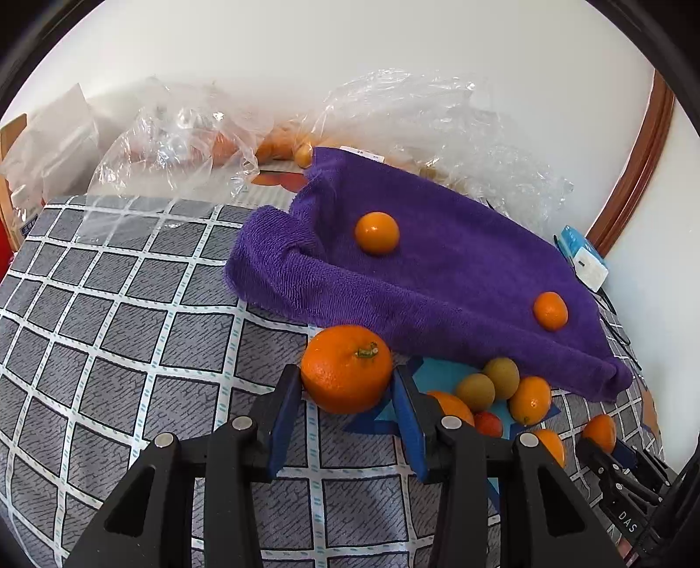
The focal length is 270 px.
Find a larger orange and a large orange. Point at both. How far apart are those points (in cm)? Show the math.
Larger orange: pixel (550, 310), depth ≈ 19.8 cm
Large orange: pixel (346, 363), depth ≈ 10.6 cm
Difference in the image plane ≈ 19.2 cm
Depth difference = 19.8 − 10.6 = 9.2 cm
Total distance = √(difference in the image plane² + depth difference²) = √(19.2² + 9.2²) = 21.3 cm
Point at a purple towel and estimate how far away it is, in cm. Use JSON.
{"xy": [463, 278], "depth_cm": 21.9}
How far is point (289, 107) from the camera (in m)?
0.312
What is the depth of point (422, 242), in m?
0.240
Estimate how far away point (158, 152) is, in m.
0.179
